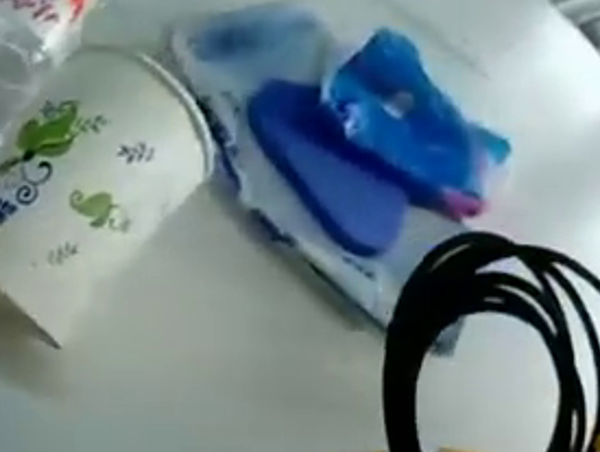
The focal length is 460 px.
Between the paper cup seen at (75, 219) and the blue plastic package seen at (409, 123), the one that lies farther from the camera is the blue plastic package.
The scene depth at the spot at pixel (193, 339) is 0.17 m.
Taking depth into account, the paper cup seen at (75, 219) and the spot at pixel (53, 357) are 0.06 m apart.
The estimated distance from the blue plastic package seen at (409, 123) to the spot at pixel (193, 339) is 0.18 m.
The range from the camera to the spot at pixel (53, 357) is 0.15 m.
The spot at pixel (426, 245) has a depth from the camera of 0.25 m.
The estimated depth of the spot at pixel (22, 75) from the camera is 0.14 m.
